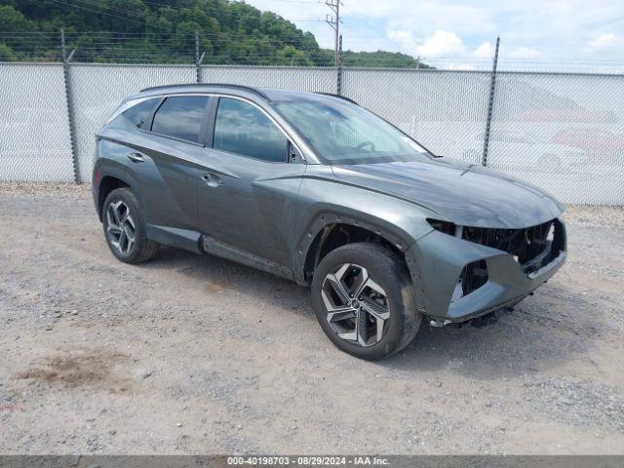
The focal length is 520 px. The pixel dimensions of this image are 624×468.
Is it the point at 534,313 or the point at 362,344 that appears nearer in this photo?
the point at 362,344

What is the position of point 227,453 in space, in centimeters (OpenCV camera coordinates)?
(-43, 111, 263)

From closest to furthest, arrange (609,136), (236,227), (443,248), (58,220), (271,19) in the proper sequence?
(443,248) < (236,227) < (58,220) < (609,136) < (271,19)

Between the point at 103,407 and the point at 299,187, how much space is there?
1.87 m

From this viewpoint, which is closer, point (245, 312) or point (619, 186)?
point (245, 312)

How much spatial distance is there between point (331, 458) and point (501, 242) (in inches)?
68.0

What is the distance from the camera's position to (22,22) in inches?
1394

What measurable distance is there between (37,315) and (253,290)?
178 cm

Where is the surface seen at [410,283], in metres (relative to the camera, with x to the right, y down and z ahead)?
(0.63, 0.31, 3.30)

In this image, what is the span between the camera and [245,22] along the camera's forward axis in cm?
3073

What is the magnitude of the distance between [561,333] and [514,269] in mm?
1165

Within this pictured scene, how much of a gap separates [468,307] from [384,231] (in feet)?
2.25

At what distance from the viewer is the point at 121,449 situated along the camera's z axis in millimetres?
2619

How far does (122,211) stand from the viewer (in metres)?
5.32

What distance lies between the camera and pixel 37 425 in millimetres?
2789

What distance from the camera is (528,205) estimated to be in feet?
11.7

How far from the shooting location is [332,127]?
4293 mm

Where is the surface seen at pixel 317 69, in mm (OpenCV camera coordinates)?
(96, -2933, 9312)

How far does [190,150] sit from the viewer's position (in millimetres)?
4477

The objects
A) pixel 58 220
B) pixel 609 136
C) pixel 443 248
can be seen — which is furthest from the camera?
pixel 609 136

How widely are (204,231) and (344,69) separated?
19.0ft

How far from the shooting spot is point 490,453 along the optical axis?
2.67 metres

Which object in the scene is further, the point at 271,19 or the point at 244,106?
the point at 271,19
